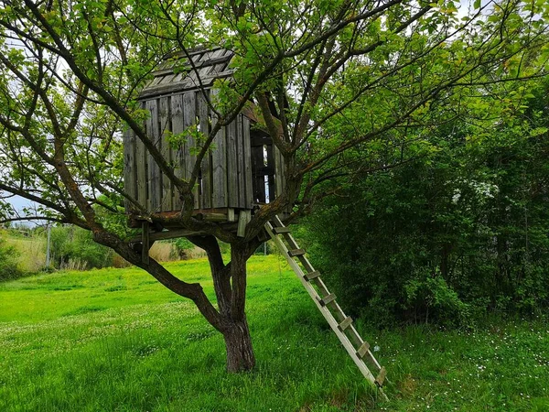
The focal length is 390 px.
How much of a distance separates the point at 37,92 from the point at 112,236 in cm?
183

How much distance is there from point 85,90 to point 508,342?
7351 millimetres

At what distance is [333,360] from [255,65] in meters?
4.40

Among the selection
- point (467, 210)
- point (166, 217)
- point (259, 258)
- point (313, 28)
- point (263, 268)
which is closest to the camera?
point (313, 28)

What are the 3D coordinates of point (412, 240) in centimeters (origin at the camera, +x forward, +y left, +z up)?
(753, -265, -66)

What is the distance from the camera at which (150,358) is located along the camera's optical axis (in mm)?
6711

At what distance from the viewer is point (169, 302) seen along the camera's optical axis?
16062 millimetres

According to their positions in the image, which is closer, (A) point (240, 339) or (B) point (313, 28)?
(B) point (313, 28)

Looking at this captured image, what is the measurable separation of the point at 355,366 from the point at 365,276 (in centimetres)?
260

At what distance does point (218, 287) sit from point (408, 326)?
3.81m

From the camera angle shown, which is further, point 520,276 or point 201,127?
point 520,276

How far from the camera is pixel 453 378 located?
17.0ft

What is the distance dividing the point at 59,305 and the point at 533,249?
18.3m

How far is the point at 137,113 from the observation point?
177 inches

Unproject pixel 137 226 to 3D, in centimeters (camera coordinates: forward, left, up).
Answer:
(523, 183, -28)

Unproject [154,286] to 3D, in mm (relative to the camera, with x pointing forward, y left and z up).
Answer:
(23031, 7086, -4715)

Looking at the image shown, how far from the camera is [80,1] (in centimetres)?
276

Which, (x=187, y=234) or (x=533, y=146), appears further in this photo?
(x=533, y=146)

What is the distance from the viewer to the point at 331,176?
5.52 metres

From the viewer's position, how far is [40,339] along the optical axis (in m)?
10.1

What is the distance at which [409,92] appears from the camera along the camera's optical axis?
475cm

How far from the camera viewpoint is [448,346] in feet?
20.9

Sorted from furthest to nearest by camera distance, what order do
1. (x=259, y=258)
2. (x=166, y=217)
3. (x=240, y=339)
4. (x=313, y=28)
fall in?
(x=259, y=258) > (x=240, y=339) > (x=166, y=217) > (x=313, y=28)
